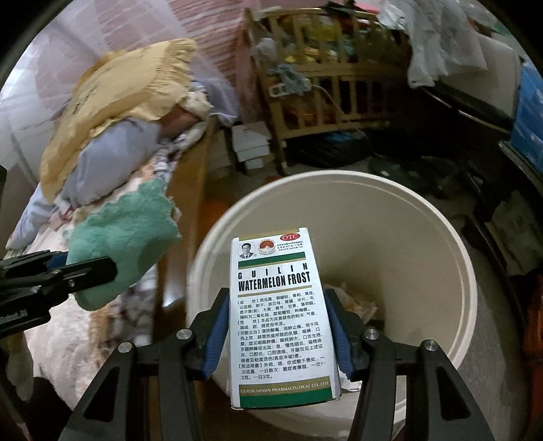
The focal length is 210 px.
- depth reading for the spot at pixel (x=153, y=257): 0.131m
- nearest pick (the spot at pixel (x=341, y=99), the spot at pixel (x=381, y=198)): the spot at pixel (x=381, y=198)
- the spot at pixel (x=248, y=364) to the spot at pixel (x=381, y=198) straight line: 0.230m
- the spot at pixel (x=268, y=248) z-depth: 0.127m
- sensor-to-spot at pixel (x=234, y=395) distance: 0.074m
